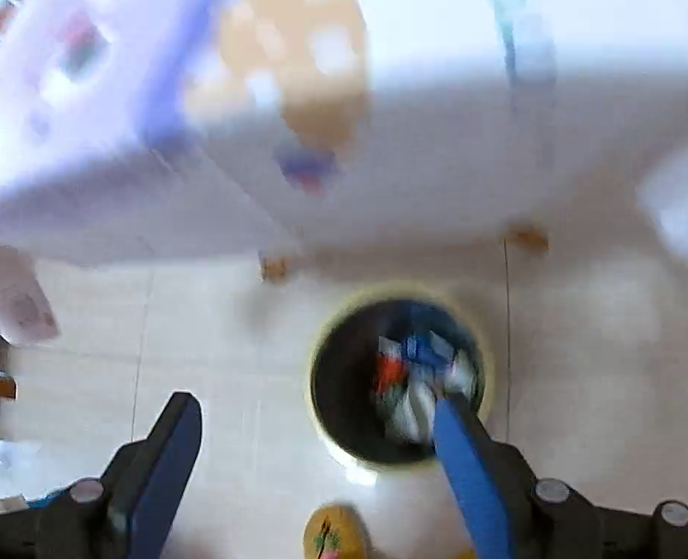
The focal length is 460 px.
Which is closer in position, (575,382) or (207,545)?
(575,382)

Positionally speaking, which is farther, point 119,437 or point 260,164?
point 119,437

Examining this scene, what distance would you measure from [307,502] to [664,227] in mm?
721

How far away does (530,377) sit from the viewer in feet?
2.323

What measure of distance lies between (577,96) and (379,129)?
0.082 metres

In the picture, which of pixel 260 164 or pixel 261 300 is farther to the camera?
pixel 261 300

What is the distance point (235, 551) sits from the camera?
0.758m

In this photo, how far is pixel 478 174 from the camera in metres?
0.209

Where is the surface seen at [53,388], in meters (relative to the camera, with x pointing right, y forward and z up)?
(-0.764, 1.004, -0.289)

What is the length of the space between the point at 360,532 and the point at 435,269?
48.1 centimetres

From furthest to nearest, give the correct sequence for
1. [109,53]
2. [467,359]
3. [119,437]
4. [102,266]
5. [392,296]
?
[119,437], [467,359], [392,296], [102,266], [109,53]

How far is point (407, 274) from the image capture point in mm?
823

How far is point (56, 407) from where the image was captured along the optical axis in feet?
3.226

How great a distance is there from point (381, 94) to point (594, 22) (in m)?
0.098

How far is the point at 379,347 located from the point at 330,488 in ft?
0.903

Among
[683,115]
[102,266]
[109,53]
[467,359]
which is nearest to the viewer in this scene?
[683,115]

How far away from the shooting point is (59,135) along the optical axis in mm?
228

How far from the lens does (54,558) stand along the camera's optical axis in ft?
0.167

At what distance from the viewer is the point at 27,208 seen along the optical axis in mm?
240

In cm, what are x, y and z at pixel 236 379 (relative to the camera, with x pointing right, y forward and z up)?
(-20.9, 86.2, -19.7)

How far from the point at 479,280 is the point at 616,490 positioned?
1.475 feet

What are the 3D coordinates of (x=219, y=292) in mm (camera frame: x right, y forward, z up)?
(-260, 928, -28)

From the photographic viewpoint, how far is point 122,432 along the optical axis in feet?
2.967
